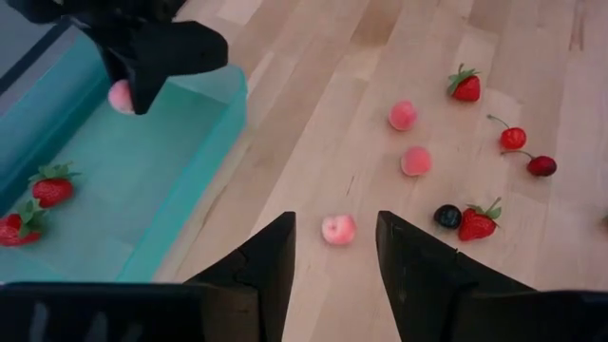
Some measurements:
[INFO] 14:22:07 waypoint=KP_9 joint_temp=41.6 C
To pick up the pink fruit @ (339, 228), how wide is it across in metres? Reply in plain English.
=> 0.033 m
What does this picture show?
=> Black gripper jaws are seen over a light wooden surface with scattered strawberries, cherries and pink balls, beside a teal tray where another gripper holds a small pink item.
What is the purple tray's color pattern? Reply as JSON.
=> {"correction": "the tray is not purple", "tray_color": "teal", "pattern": "plain"}
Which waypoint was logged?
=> KP_9
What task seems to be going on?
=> Sorting small fruits into a tray
